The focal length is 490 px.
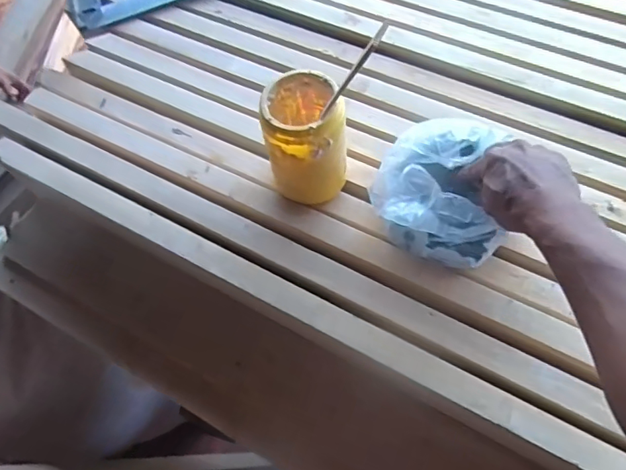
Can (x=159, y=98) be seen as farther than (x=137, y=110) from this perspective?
Yes

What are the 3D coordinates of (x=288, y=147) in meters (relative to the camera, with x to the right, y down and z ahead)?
(-0.026, -0.093, 0.527)

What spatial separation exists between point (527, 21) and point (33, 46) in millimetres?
1732

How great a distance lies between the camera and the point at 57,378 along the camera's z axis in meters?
0.87

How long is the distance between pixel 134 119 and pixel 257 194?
0.732ft

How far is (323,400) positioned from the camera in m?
0.64

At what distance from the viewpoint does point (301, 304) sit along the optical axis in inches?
22.44

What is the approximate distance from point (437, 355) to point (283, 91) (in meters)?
0.34

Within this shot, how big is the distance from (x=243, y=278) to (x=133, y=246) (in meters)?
0.20

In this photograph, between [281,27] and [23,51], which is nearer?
[281,27]

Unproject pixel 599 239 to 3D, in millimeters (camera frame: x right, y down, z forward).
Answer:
(236, 4, 407)

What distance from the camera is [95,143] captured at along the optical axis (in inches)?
26.46

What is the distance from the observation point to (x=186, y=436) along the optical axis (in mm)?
1267

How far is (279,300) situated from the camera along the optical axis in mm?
570

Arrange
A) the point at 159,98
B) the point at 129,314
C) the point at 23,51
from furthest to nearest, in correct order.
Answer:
1. the point at 23,51
2. the point at 159,98
3. the point at 129,314

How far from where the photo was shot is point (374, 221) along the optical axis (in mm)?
611

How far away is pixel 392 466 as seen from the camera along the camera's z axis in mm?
590

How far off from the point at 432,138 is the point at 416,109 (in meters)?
0.17

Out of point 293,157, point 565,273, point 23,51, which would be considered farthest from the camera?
point 23,51

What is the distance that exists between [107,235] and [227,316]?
0.698 feet

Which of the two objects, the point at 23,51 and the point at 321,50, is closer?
the point at 321,50

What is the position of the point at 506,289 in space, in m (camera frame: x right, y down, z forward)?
(0.218, 0.061, 0.556)

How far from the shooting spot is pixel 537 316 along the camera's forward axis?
53.2 cm
